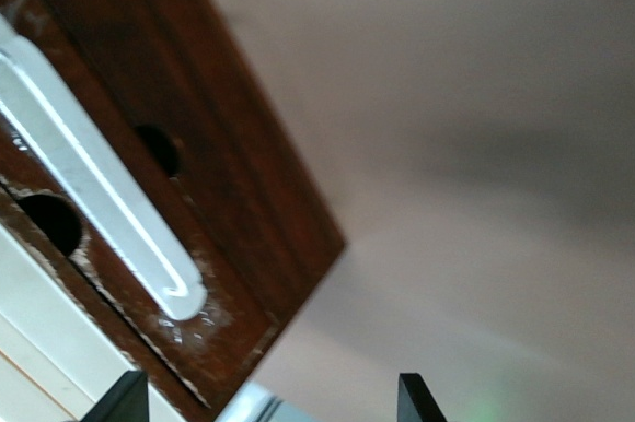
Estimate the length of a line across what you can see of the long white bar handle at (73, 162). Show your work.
Actual span ≈ 3.6 cm
Edges: (55, 178), (104, 138)
Span in pixels = √((104 − 55)² + (178 − 138)²) = 63 px
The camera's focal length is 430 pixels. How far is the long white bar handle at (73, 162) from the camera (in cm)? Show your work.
Distance from the camera = focal length × actual span / span in pixels = 430 × 3.6 / 63 = 24.6 cm
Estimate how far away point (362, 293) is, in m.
0.478
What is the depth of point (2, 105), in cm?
22.1
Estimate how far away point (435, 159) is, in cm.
31.0
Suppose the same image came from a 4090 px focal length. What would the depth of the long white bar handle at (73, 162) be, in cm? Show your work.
Distance from the camera = focal length × actual span / span in pixels = 4090 × 3.6 / 63 = 233.7 cm
